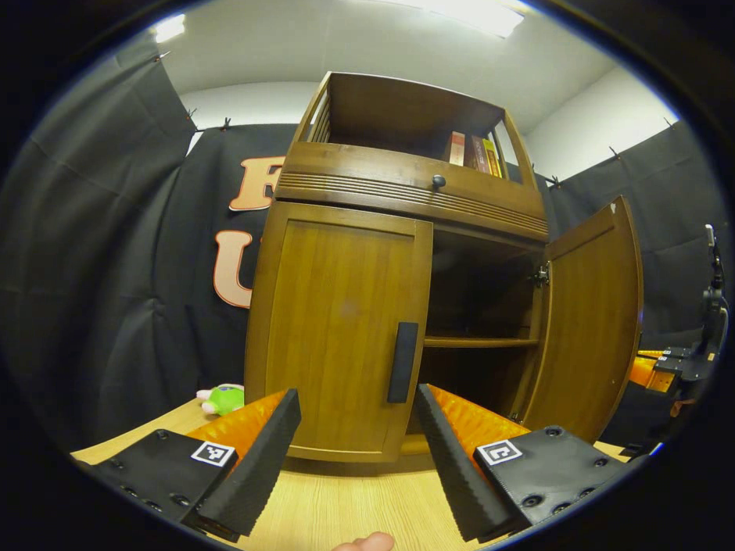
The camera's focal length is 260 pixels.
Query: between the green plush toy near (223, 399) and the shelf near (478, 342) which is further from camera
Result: That would be the green plush toy.
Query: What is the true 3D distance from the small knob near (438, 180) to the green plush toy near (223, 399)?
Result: I'd say 70.4 centimeters.
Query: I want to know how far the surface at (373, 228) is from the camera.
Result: Somewhere near 37.3 centimeters.
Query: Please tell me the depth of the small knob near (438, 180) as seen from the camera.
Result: The small knob near (438, 180) sits about 38.6 centimeters away.
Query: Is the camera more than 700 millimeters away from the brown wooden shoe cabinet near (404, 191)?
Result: No
